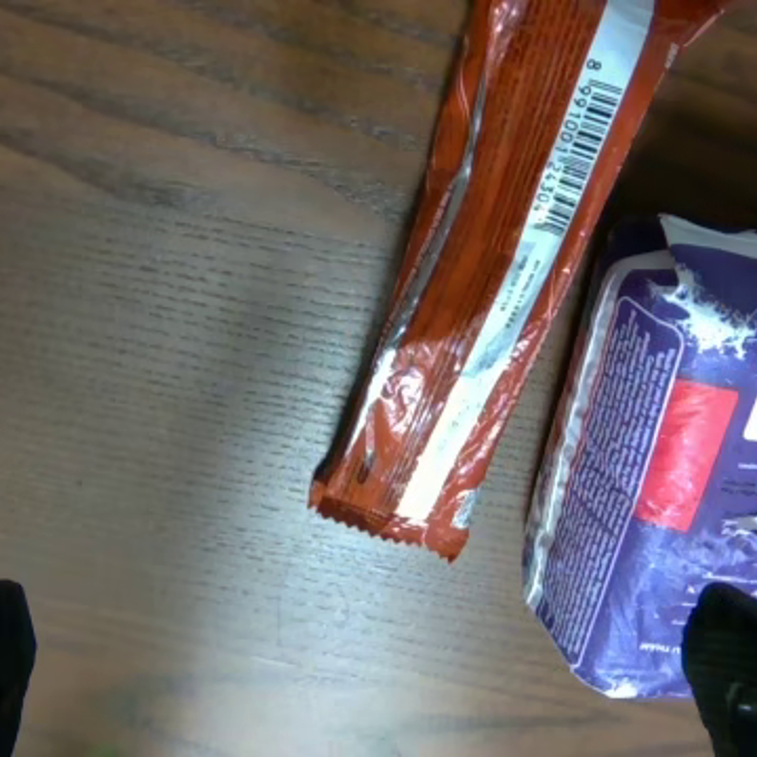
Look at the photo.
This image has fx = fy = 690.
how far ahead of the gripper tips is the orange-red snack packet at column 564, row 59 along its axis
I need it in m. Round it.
Approximately 0.08 m.
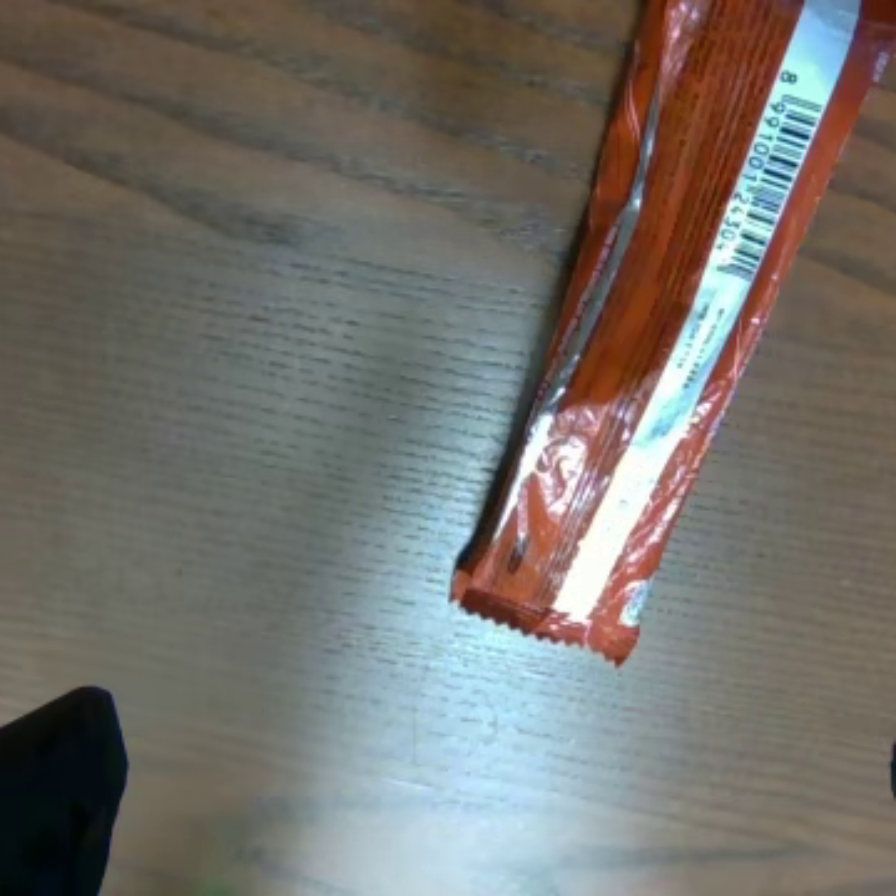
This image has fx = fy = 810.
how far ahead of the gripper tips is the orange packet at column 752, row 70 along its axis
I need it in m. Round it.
Approximately 0.08 m.
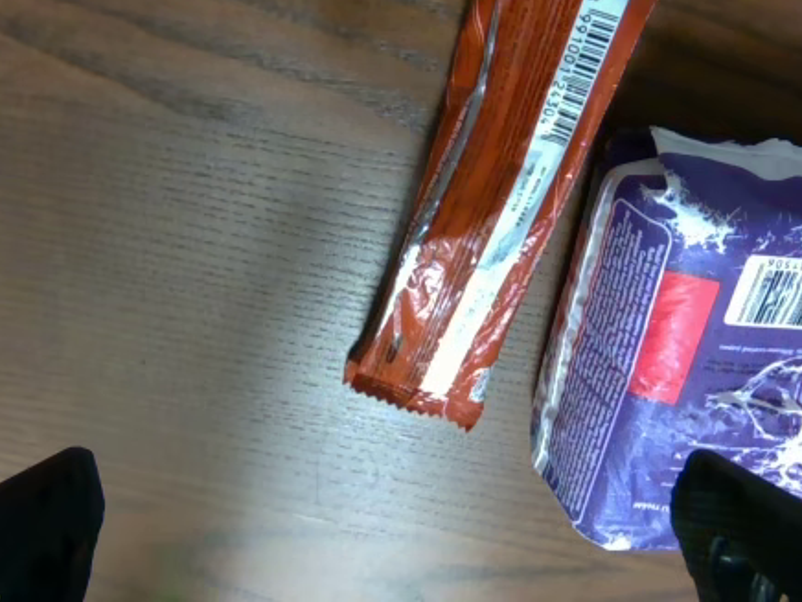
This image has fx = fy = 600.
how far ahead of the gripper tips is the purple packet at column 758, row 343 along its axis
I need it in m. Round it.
Approximately 0.05 m.
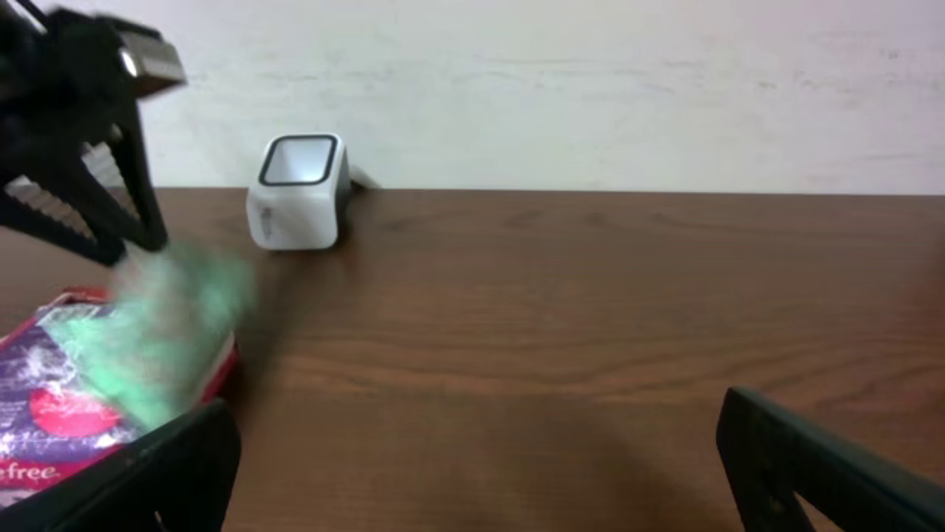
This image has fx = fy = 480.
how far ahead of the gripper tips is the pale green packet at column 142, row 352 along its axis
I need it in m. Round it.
Approximately 0.16 m.
